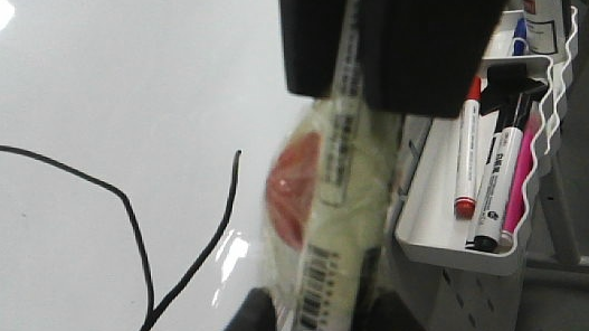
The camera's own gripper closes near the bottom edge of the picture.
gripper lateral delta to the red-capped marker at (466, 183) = 12 centimetres right
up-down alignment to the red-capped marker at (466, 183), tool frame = 9 centimetres down
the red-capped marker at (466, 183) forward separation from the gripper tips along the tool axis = 29 centimetres
